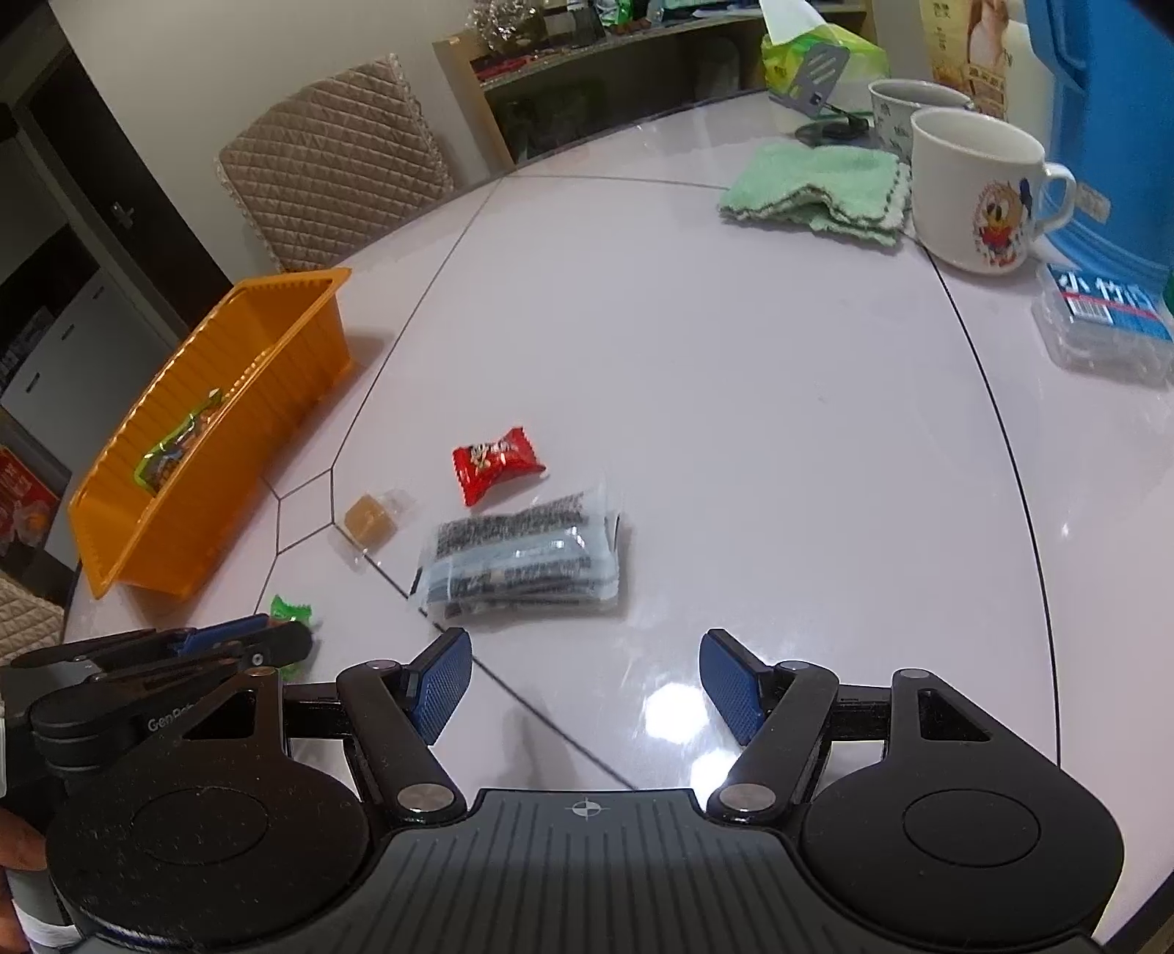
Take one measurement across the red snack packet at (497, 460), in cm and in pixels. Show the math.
Real size ≈ 3.8 cm
Edges: (459, 479), (530, 445)
Size in the image = sqrt((530 - 459)^2 + (479 - 445)^2) = 79 px
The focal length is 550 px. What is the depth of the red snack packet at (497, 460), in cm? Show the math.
Depth = focal length * real size / size in the image = 550 * 3.8 / 79 = 26.5 cm
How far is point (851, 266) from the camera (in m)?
0.281
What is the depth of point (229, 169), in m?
0.787
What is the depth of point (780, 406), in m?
0.241
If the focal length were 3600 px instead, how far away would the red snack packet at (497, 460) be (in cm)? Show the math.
Depth = focal length * real size / size in the image = 3600 * 3.8 / 79 = 173.2 cm
